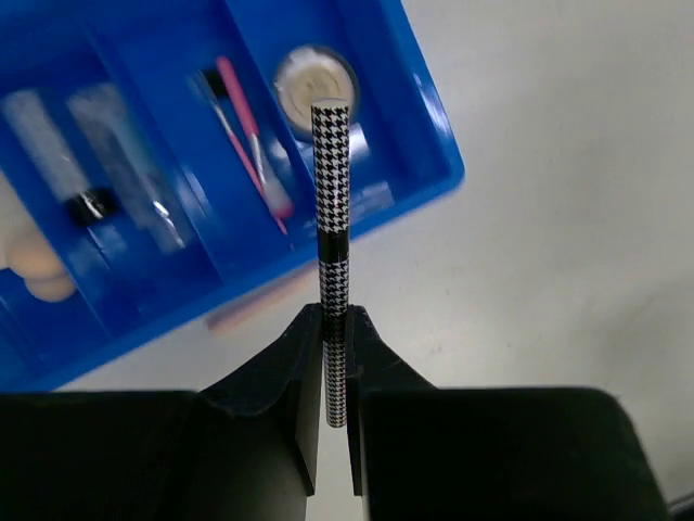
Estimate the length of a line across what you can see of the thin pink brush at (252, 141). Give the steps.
Real span ≈ 12.4 cm
Endpoints: (217, 60), (286, 218)
Span in pixels = sqrt((286 - 217)^2 + (218 - 60)^2) = 172 px
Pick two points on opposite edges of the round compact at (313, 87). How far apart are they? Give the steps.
Real span ≈ 5.6 cm
Endpoints: (280, 102), (352, 70)
Span in pixels = sqrt((352 - 280)^2 + (102 - 70)^2) = 79 px
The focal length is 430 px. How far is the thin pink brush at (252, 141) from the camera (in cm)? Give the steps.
Distance from the camera = focal length * real span / span in pixels = 430 * 12.4 / 172 = 31.0 cm
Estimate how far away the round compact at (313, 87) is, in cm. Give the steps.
Distance from the camera = focal length * real span / span in pixels = 430 * 5.6 / 79 = 30.5 cm
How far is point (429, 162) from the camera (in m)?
0.298
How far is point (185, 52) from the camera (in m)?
0.304
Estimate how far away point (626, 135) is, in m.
0.386
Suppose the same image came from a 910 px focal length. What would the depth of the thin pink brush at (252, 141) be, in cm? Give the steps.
Distance from the camera = focal length * real span / span in pixels = 910 * 12.4 / 172 = 65.6 cm
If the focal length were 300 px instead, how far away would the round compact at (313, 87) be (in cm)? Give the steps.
Distance from the camera = focal length * real span / span in pixels = 300 * 5.6 / 79 = 21.3 cm
